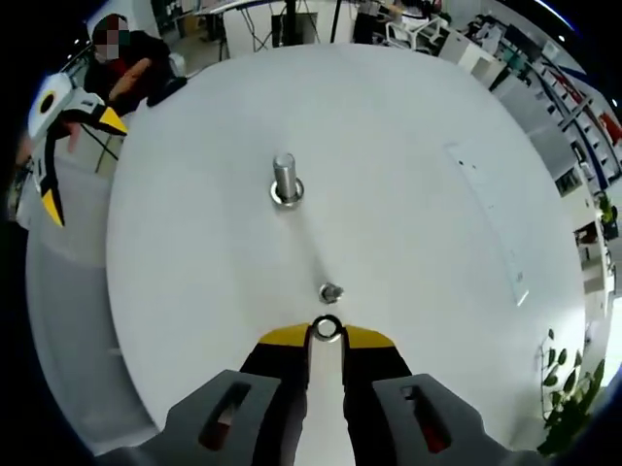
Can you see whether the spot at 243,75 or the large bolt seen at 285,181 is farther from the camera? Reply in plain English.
It would be the spot at 243,75.
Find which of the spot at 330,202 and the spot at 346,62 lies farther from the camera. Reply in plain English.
Farther: the spot at 346,62
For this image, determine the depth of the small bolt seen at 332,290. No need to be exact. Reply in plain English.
That's 20 cm.
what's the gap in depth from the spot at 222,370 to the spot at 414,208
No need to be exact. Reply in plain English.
That's about 7 cm.
